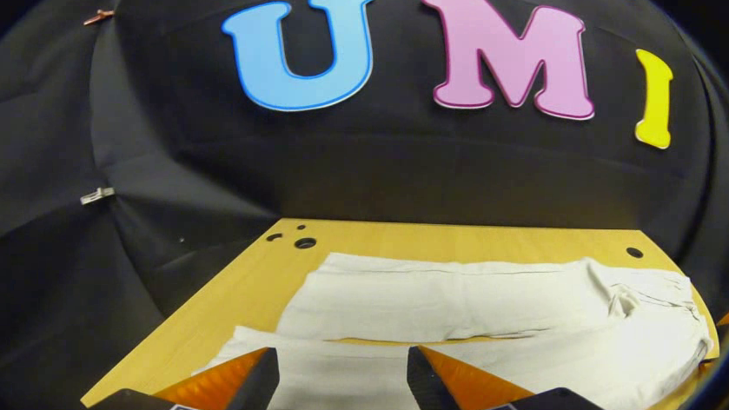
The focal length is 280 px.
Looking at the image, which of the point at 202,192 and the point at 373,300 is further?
the point at 202,192

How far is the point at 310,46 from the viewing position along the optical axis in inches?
17.38

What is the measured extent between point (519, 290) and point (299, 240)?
1.567 ft

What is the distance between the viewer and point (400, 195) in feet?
1.982

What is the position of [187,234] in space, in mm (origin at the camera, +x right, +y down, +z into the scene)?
(-506, 88, 676)

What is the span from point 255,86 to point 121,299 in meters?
0.764

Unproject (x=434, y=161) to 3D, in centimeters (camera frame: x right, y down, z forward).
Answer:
(14.0, -10.0, 53.5)

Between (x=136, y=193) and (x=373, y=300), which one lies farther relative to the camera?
(x=136, y=193)

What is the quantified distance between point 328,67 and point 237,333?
52.8 cm

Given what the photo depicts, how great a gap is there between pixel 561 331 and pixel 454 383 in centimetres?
33.3

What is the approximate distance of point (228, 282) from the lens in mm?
463

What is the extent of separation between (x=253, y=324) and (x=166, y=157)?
1.920ft

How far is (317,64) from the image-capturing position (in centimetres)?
45.9

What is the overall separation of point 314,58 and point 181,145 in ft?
1.442

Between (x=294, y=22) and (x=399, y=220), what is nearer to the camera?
(x=294, y=22)

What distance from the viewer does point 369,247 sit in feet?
1.907

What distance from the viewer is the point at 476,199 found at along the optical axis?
1.854 ft

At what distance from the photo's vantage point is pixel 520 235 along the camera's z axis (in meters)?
0.577

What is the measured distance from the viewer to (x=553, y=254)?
48.5 cm

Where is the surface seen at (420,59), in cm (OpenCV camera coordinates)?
(10.3, -29.5, 42.7)

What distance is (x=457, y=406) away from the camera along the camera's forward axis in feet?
0.243
